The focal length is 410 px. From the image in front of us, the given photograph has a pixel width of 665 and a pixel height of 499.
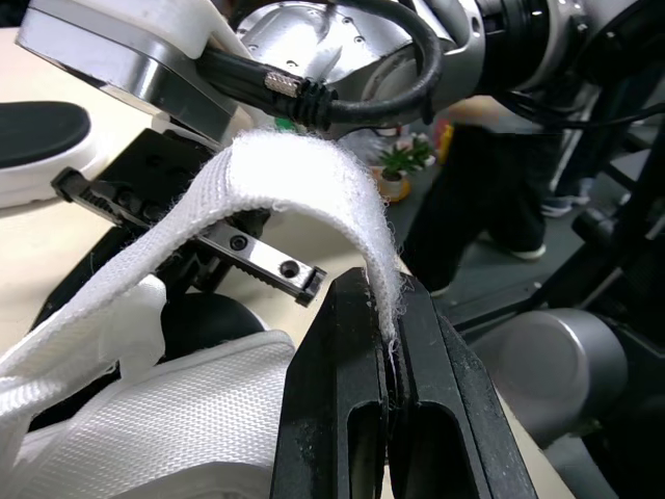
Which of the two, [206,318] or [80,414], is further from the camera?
[206,318]

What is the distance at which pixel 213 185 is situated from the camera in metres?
0.061

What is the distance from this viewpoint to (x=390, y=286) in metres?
0.068

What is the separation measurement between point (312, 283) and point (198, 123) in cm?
5.8

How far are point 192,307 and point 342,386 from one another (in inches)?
4.18

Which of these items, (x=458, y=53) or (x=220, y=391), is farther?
(x=458, y=53)

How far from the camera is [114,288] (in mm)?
68

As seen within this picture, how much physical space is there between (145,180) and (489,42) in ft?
0.621

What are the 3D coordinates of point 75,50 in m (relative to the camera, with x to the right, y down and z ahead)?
(-0.058, -0.045, 0.091)

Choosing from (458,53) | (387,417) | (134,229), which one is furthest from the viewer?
(458,53)

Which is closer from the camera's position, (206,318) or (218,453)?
(218,453)

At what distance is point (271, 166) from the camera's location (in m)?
0.062

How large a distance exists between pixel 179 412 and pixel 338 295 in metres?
0.051

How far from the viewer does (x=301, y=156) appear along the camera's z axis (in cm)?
6.4

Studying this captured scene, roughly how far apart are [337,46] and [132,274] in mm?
154

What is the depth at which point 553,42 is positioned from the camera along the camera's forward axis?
220mm

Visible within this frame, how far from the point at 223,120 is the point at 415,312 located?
8.1cm

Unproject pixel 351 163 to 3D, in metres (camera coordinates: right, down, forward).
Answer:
(0.003, -0.015, 0.069)

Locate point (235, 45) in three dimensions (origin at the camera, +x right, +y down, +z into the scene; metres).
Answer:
(-0.024, -0.050, 0.098)

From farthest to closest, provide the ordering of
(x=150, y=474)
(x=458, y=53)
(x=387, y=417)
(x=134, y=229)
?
(x=458, y=53)
(x=134, y=229)
(x=150, y=474)
(x=387, y=417)

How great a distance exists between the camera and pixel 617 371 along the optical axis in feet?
0.935

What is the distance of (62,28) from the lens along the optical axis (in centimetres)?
9.1

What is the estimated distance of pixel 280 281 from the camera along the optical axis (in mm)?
133
